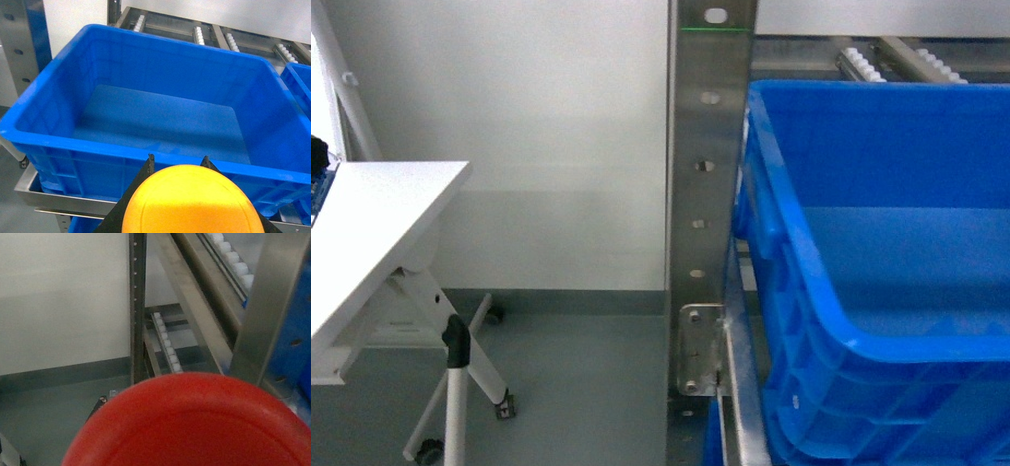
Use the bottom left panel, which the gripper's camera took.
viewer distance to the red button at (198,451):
7.6 cm
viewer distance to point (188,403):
7.7 cm
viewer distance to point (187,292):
56.3 cm
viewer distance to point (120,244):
104.4 cm
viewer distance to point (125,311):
123.2 cm
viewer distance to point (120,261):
108.6 cm
